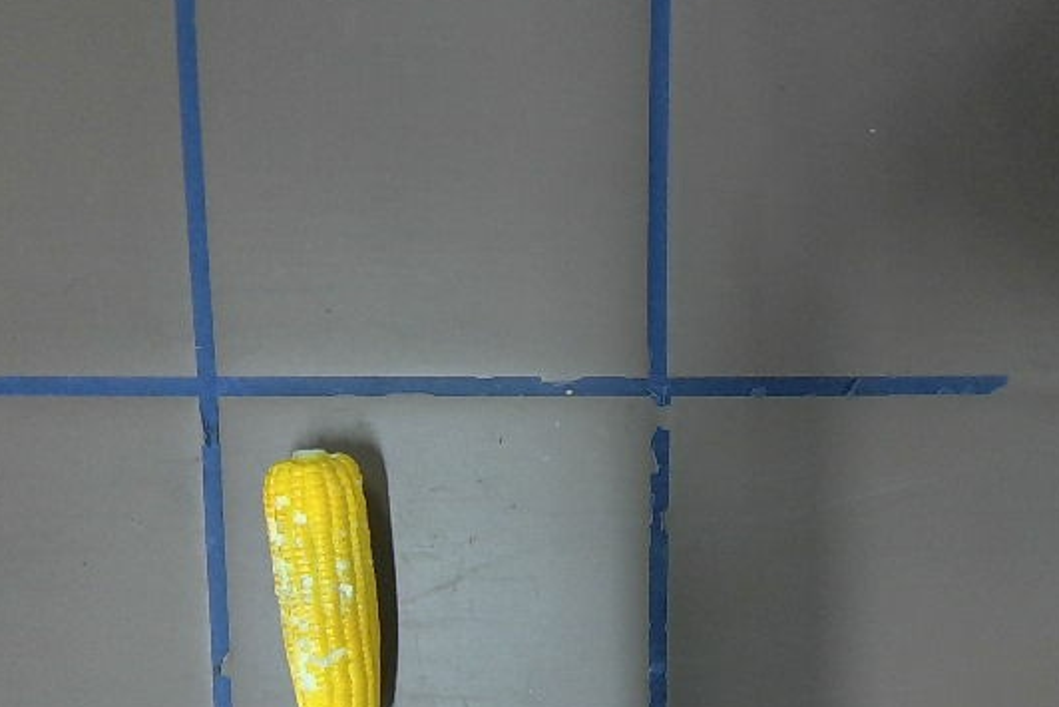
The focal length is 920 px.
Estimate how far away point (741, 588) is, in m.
0.504
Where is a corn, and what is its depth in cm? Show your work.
Position in the image: (317, 514)
Opposite edges: (282, 623), (376, 611)
Apparent span = √((376 − 282)² + (623 − 611)²) = 95 px
Real span ≈ 4.6 cm
Depth = focal length × real span ÷ apparent span = 920 × 4.6 ÷ 95 = 44.5 cm
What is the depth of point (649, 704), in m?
0.512
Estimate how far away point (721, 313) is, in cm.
48.3
